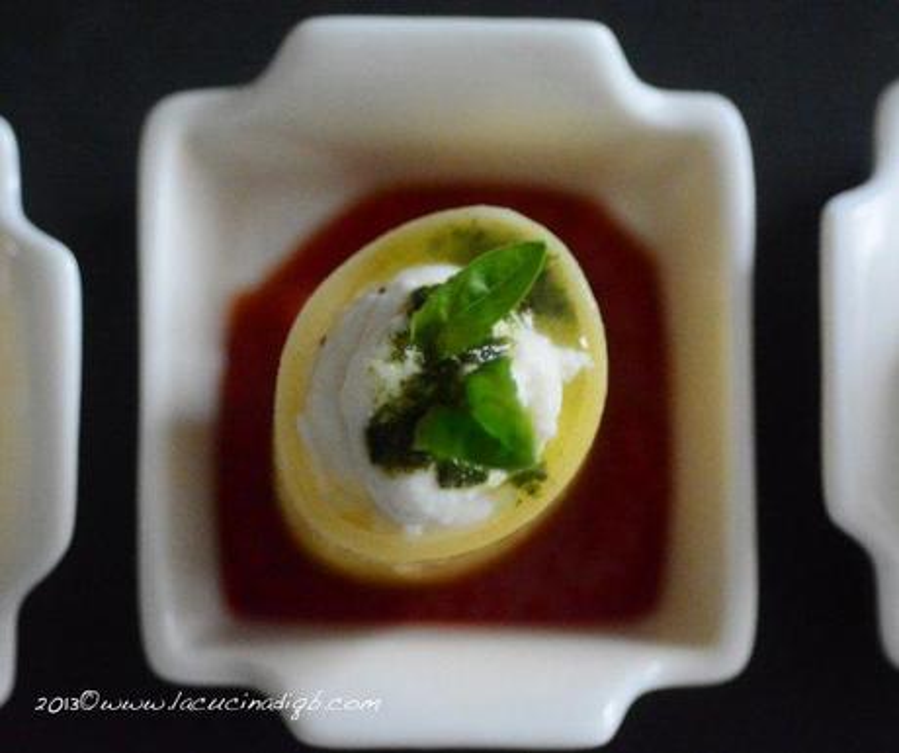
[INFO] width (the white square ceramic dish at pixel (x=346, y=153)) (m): 0.10
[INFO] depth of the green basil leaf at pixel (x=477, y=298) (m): 0.30
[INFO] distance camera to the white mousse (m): 0.30
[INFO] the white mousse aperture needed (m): 0.04
